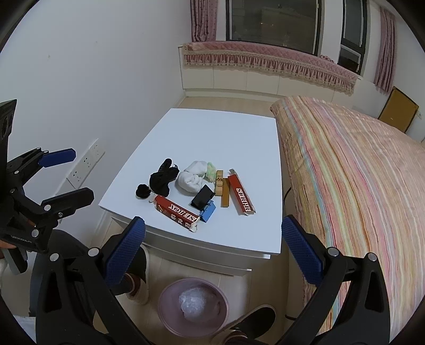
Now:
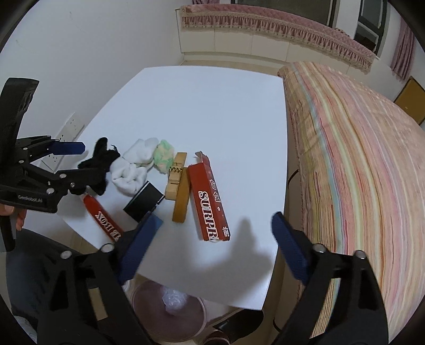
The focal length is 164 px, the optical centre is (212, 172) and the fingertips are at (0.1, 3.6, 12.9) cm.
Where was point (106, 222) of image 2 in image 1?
[178, 209]
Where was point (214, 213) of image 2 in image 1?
[246, 198]
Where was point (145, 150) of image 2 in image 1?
[203, 167]
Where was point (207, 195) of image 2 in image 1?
[241, 190]
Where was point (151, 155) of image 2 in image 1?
[206, 170]
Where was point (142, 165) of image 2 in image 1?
[200, 176]
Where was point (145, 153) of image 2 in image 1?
[204, 168]
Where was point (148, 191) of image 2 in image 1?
[205, 191]
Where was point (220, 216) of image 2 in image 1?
[249, 201]
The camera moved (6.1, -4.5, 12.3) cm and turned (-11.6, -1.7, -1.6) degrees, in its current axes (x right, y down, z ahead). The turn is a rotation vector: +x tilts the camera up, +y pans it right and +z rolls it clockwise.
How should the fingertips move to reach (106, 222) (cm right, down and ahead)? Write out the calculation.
In image 1: (178, 209)
Lens distortion: too large to triangulate
Depth ≈ 13.5 cm
Right of the camera ≈ -10.8 cm
Down from the camera ≈ 5.0 cm
From the fingertips = (right, down, depth) - fingertips = (-10.8, 5.0, 13.5) - (0.1, 3.6, 12.9) = (-10.9, 1.4, 0.6) cm
Between the fingers? no
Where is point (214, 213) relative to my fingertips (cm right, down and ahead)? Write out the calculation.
In image 1: (246, 198)
Lens distortion: small
With the camera's turn undone = (246, 198) rotated by (11.6, 1.7, 1.6) degrees = (250, 166)
Shift in y = 166 - 213 = -47 px
Pixels from centre = 166 - 172 = -6 px
Depth = (focal length · move down - pixels from centre · move ahead) / shift = (164 · (-4.5) - (-6) · 12.3) / (-47) = (-738 - (-73.8)) / (-47) = -664.2 / (-47) = 14.1 cm
Right of the camera = (x - centre x) · depth / focal length = (214 - 212) · 14.1 / 164 = 0.2 cm
Down from the camera = (y - centre y) · depth / focal length = (213 - 172) · 14.1 / 164 = 3.5 cm
From the fingertips = (right, down, depth) - fingertips = (0.2, 3.5, 14.1) - (0.1, 3.6, 12.9) = (0.1, -0.1, 1.2) cm
Between the fingers? maybe
